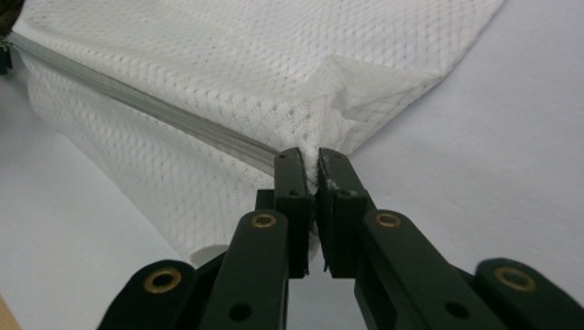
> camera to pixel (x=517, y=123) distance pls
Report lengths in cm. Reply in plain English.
Looks like 15.1 cm.
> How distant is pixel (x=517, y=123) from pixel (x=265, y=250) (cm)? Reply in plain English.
Just about 15.5 cm.
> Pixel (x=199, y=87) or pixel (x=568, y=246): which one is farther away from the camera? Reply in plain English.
The farther one is pixel (x=199, y=87).
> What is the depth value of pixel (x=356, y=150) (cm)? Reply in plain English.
It's roughly 17.3 cm from the lens.
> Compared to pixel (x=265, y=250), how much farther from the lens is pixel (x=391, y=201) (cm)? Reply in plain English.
Roughly 9.5 cm farther from the camera.
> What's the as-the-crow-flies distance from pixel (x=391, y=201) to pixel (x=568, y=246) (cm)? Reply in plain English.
Straight line: 7.5 cm.
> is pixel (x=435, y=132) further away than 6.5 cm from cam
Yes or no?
yes
